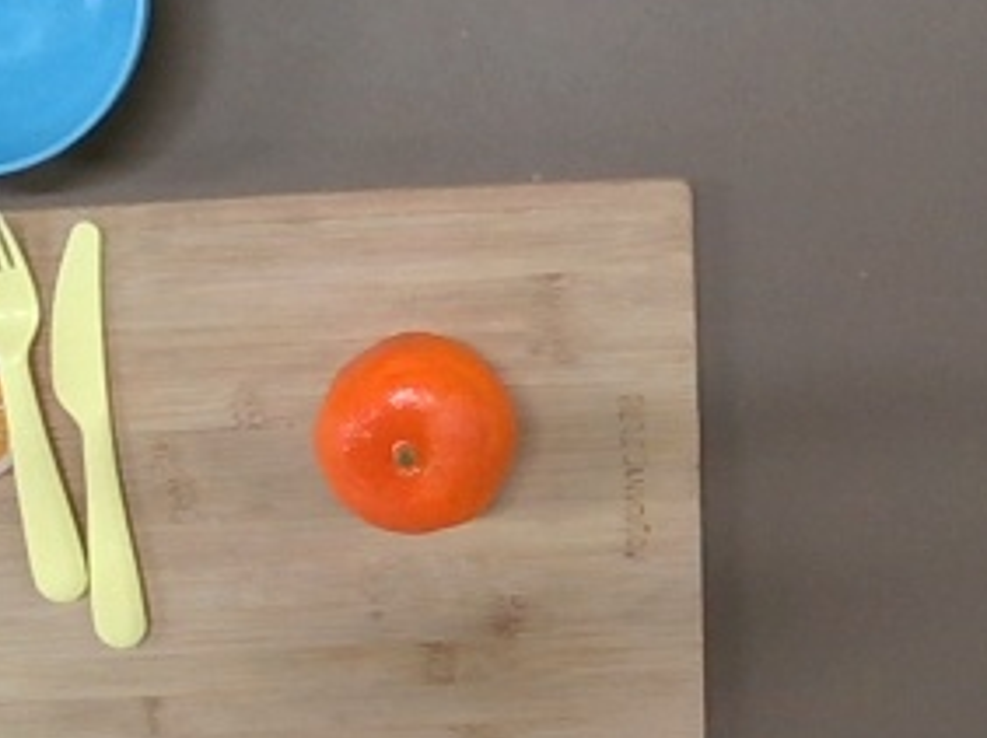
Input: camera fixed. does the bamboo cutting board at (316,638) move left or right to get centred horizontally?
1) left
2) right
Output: 2
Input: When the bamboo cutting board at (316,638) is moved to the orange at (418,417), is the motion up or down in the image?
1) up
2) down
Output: 1
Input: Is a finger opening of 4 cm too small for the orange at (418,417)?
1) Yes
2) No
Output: 1
